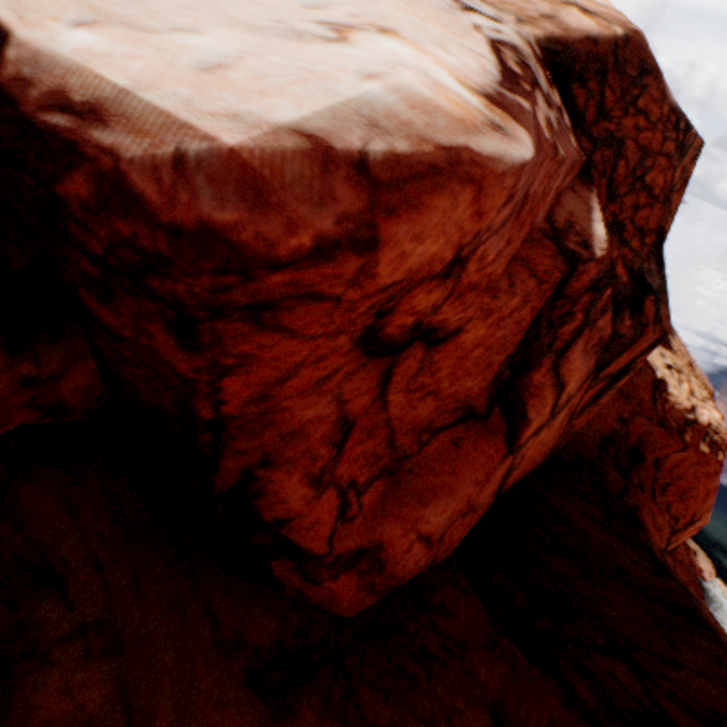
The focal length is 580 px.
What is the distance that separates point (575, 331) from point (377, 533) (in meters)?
3.97

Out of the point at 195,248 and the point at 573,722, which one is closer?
the point at 195,248

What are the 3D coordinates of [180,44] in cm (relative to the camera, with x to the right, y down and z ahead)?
(-154, -270, 452)

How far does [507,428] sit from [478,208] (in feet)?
13.5

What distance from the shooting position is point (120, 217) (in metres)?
3.85

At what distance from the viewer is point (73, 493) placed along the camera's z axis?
5.89 meters

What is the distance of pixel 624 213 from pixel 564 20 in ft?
10.9

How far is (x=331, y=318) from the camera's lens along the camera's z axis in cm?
454

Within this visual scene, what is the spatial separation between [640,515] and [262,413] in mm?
12485

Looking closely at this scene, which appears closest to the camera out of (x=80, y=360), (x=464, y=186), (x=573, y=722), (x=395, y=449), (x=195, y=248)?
(x=195, y=248)

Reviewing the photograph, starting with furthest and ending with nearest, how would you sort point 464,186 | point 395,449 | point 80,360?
point 395,449
point 80,360
point 464,186

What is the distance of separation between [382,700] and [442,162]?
562cm

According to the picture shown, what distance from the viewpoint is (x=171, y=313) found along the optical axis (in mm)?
4158

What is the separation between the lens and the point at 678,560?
30.5 meters

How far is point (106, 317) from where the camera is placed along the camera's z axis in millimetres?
4677

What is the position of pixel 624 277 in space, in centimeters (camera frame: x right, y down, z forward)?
(415, -144, 940)

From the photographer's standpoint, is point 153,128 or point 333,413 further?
point 333,413

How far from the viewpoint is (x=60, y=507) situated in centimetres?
572

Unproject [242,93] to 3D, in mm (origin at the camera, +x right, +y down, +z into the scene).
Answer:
(-903, -2020, 4063)

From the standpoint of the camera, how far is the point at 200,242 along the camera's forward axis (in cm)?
370

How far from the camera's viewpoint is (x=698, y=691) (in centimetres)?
867

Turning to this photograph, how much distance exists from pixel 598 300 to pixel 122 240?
6740 mm

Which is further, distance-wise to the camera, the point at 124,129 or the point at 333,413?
the point at 333,413
